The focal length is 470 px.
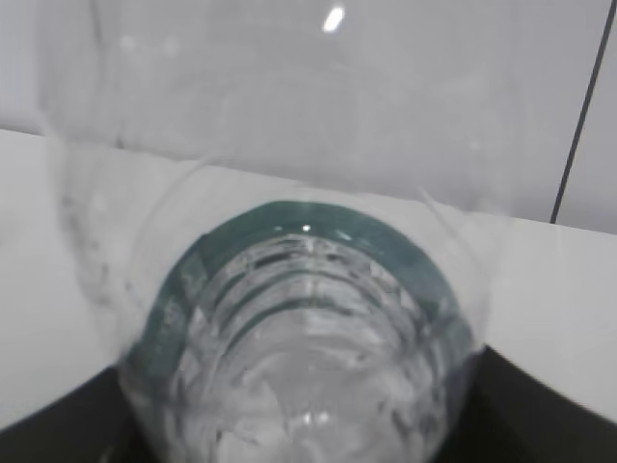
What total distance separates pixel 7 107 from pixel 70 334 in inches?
11.96

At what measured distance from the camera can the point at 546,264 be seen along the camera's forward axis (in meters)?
0.32

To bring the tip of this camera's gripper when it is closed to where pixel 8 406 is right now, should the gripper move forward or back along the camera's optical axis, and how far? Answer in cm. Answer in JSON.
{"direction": "forward", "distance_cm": 11.7}

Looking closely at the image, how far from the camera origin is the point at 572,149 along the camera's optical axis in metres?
0.35

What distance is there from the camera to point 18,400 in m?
0.24

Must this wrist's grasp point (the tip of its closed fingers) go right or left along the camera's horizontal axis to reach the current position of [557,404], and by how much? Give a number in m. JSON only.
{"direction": "right", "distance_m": 0.037}

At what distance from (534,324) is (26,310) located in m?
0.31

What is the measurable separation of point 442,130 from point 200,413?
29.3cm

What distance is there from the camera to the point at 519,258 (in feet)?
1.06

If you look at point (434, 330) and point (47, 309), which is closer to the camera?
point (434, 330)

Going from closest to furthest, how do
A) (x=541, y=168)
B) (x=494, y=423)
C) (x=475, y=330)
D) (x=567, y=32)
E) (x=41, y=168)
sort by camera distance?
(x=494, y=423)
(x=475, y=330)
(x=567, y=32)
(x=541, y=168)
(x=41, y=168)

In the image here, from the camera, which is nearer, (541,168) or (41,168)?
(541,168)

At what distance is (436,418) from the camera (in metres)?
0.09

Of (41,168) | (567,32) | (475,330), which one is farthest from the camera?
(41,168)

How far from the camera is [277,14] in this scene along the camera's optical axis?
1.098 feet

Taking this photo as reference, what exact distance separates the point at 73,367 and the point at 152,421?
217 mm

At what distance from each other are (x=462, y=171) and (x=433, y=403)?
0.29m

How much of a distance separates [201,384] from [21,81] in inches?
17.84

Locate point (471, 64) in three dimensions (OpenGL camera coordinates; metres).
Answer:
(0.112, 0.104, -0.330)

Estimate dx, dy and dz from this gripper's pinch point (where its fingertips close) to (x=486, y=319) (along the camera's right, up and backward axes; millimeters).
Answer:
(104, -36, -156)

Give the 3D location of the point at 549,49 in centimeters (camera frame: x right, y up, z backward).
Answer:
(16.0, 11.1, -32.1)

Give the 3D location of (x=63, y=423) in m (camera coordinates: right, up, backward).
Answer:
(-0.034, -0.029, -0.066)

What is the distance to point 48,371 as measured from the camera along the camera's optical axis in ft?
0.84

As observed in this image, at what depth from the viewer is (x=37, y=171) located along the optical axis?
449 mm

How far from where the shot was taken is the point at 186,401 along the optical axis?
3.67 inches

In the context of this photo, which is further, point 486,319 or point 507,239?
point 507,239

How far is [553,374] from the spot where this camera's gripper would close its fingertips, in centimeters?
18.3
